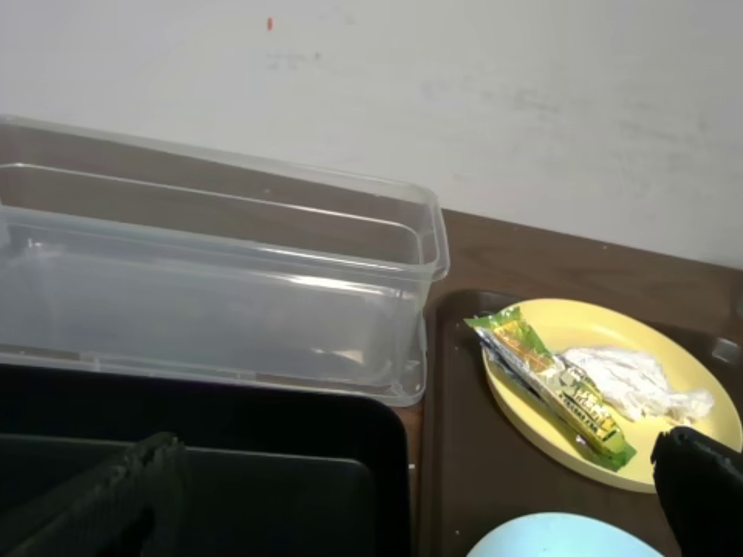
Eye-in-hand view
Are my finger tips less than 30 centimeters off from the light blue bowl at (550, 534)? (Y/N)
Y
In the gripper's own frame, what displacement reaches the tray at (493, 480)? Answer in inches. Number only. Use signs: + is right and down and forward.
[1.7, 6.3, 5.5]
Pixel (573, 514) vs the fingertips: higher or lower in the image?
lower
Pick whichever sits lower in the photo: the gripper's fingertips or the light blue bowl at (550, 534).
the light blue bowl at (550, 534)
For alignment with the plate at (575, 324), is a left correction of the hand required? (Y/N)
N
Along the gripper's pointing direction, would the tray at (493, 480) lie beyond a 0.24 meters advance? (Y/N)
N
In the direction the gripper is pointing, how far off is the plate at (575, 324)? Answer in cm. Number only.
29.4
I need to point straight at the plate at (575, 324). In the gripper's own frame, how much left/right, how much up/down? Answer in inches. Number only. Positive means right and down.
[5.2, 5.8]
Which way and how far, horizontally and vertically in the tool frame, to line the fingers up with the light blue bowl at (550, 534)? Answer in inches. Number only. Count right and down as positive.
[2.3, 4.9]
